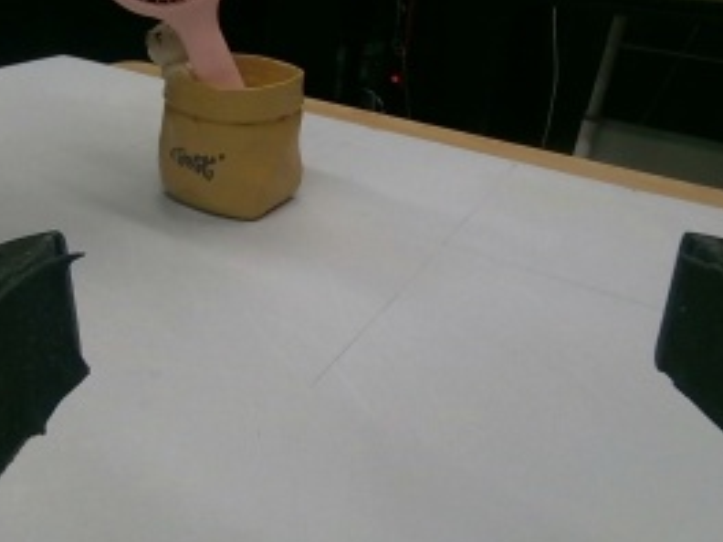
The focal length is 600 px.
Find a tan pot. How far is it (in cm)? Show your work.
Pixel: (231, 157)
Edges: (163, 134), (297, 138)
Apparent size = √((297 − 163)² + (138 − 134)²) = 134 px
Physical size ≈ 7.5 cm
Distance from the camera = focal length × physical size ÷ apparent size = 600 × 7.5 ÷ 134 = 33.6 cm
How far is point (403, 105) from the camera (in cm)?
204.5
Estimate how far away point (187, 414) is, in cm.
20.8
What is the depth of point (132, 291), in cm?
27.1
